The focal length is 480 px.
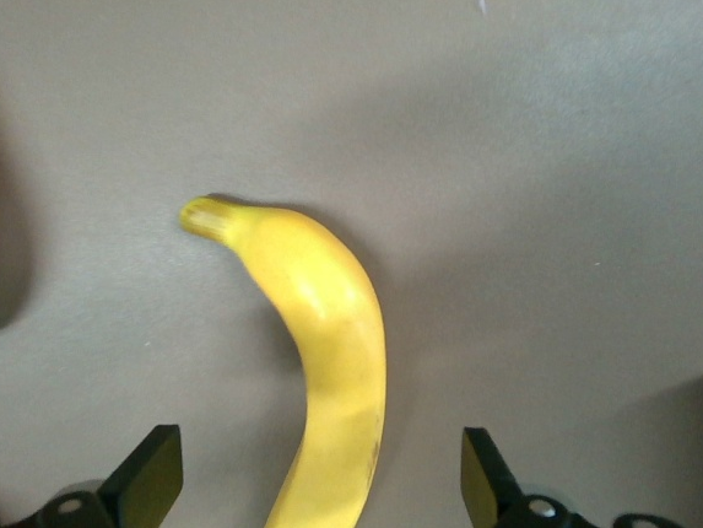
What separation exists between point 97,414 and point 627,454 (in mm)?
263

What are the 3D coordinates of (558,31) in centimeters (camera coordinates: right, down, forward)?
(8.9, -10.0, 20.4)

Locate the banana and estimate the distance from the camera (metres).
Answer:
(323,366), 0.187 metres

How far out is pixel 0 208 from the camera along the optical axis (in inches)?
8.40

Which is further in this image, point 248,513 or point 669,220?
point 248,513

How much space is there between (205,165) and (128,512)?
14.4cm

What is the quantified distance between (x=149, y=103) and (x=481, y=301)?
6.84 inches

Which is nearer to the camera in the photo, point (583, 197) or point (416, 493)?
point (583, 197)

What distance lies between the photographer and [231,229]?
19.7 centimetres

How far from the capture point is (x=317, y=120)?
0.689ft

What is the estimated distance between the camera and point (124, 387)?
0.227 meters

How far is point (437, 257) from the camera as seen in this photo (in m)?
0.220

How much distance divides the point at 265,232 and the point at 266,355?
6.7cm

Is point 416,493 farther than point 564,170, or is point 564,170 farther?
point 416,493

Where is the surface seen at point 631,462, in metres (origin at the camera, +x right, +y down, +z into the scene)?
(0.141, 0.100, 0.235)

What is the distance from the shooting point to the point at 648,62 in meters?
0.206

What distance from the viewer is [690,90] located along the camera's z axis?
0.208 m

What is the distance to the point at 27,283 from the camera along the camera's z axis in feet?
0.718
